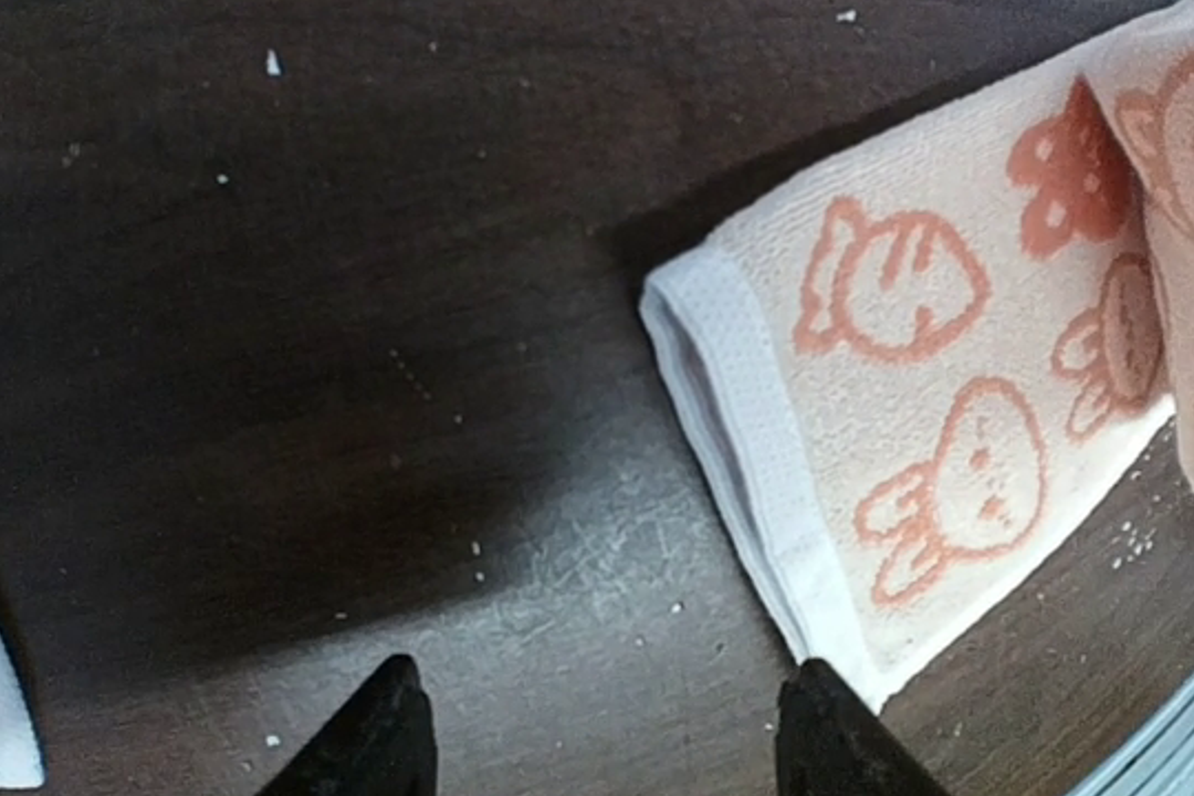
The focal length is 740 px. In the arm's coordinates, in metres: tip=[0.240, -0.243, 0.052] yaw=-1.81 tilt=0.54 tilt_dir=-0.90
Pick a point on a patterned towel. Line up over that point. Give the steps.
Patterned towel: at (929, 346)
Going straight down, the gripper lands at: (524, 587)
Error right in the image ~ 0.091 m
Error up in the image ~ 0.046 m
Image right, in the arm's axes = (cos(yaw), sin(yaw)) = (cos(-1.81), sin(-1.81)) = (-0.237, -0.972)
Image up, in the arm's axes = (-sin(yaw), cos(yaw)) = (0.972, -0.237)
Move = error right * image right + error up * image up = 0.091 * (-0.237, -0.972) + 0.046 * (0.972, -0.237) = (0.023, -0.099) m
New position = tip + move = (0.240, -0.243) + (0.023, -0.099) = (0.263, -0.342) m
Length of the move = sqrt(0.023**2 + (-0.099)**2) = 0.102 m
Lined up before moving (within 0.02 m)? 0.102 >= 0.02, so no
